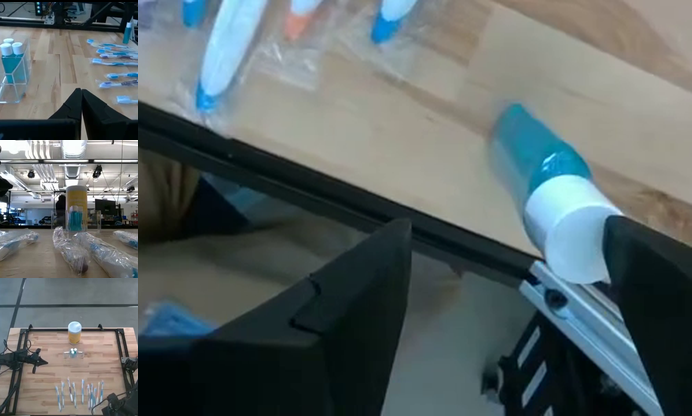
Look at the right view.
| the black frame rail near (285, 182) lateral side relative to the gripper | Left. |
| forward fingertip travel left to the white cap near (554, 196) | 1.5 cm. |
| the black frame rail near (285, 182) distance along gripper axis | 9.7 cm. |
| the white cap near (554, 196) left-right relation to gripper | Right. |
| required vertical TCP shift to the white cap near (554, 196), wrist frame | 0.5 cm up. |
